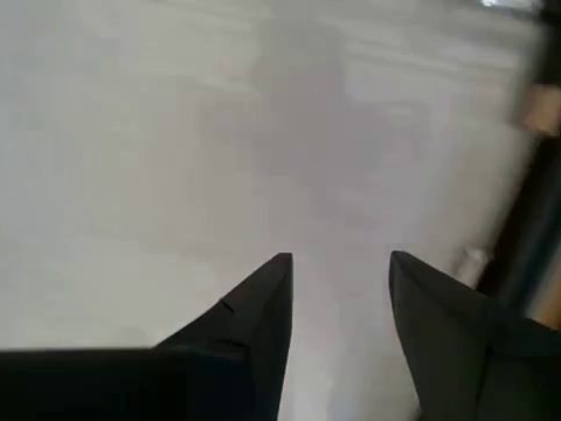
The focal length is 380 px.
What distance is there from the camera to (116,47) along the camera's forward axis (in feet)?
0.505

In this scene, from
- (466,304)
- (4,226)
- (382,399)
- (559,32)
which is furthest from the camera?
(382,399)

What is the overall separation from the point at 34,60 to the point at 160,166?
0.206 feet

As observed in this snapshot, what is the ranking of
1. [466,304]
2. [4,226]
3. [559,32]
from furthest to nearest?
[4,226]
[559,32]
[466,304]

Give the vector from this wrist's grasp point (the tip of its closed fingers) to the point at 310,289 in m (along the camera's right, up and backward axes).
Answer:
(-0.004, -0.020, -0.078)

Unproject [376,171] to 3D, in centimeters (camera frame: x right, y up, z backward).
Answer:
(4.2, 1.7, -16.3)

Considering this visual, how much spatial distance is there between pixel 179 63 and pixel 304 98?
5.2 cm

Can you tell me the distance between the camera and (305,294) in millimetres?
188

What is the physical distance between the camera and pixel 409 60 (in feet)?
0.481

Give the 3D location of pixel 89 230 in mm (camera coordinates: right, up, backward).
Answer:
(-89, -10, -184)

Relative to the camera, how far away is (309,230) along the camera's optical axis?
0.576 feet

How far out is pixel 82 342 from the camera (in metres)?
0.207

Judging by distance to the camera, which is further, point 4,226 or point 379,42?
point 4,226

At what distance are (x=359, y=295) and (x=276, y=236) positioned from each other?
0.051 m

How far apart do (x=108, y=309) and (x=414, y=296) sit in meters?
0.168

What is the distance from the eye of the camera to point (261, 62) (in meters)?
0.152

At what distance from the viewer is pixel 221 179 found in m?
0.170

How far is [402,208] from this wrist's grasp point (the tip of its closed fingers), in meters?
0.073

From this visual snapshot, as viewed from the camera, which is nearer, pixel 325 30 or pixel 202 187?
pixel 325 30

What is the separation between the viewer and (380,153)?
6.32 inches

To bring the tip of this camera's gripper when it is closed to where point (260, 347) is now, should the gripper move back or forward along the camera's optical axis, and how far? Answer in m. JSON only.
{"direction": "back", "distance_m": 0.042}

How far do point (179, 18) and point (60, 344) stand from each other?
0.577 ft

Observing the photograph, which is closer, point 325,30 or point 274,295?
point 274,295

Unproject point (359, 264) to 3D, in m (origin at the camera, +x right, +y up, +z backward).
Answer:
(0.038, -0.026, -0.180)

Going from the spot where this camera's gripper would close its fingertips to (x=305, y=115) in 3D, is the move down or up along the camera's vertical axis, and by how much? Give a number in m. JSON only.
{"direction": "up", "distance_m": 0.058}

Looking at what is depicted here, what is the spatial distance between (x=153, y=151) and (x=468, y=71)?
0.135m

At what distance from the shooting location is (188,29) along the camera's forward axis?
5.89 inches
